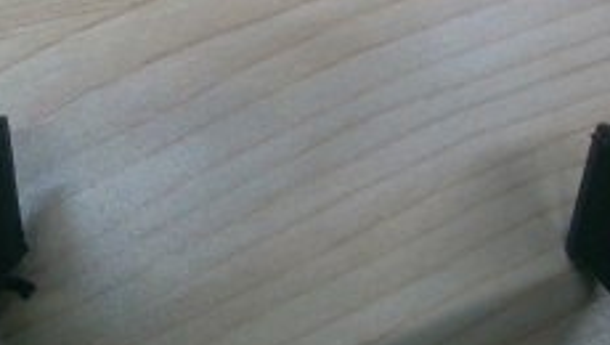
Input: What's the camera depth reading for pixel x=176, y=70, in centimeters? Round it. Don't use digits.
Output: eleven centimetres
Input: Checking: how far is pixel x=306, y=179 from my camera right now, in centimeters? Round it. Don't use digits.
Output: eleven centimetres
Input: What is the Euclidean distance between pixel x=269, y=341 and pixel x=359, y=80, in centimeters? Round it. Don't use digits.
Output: five centimetres
